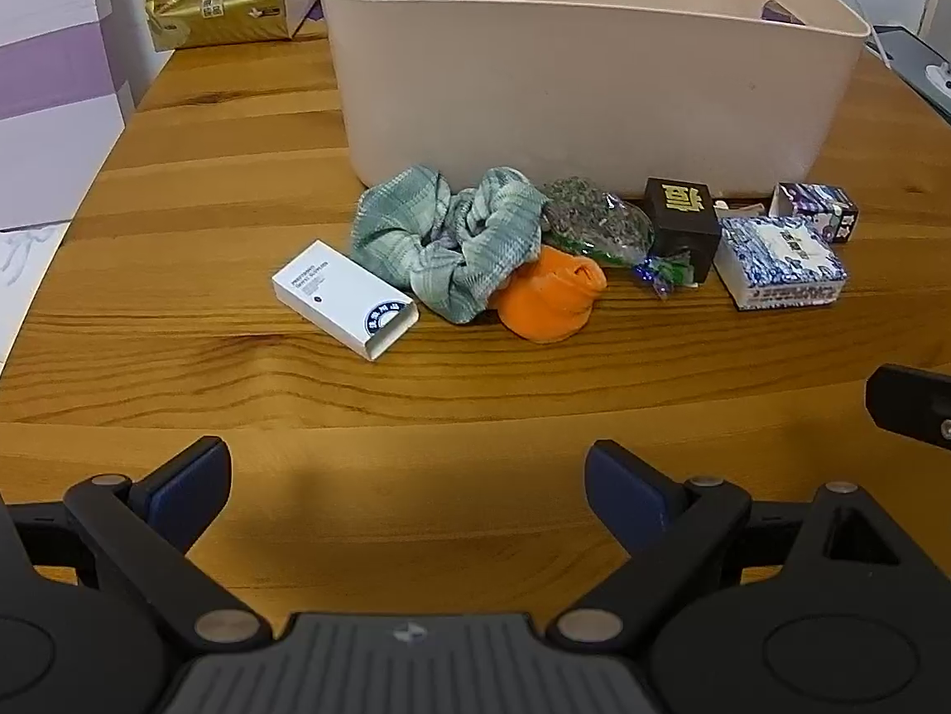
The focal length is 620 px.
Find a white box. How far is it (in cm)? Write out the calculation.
Pixel: (343, 297)
Opposite edges: (288, 263), (400, 336)
Apparent span = sqrt((400 - 288)^2 + (336 - 263)^2) = 134 px
Actual span: about 6.1 cm
Distance = focal length * actual span / apparent span = 620 * 6.1 / 134 = 28.2 cm
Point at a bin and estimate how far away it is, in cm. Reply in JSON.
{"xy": [576, 90], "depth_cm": 25.5}
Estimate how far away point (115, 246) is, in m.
0.32
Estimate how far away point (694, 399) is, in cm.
23.4
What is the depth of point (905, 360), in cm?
23.5
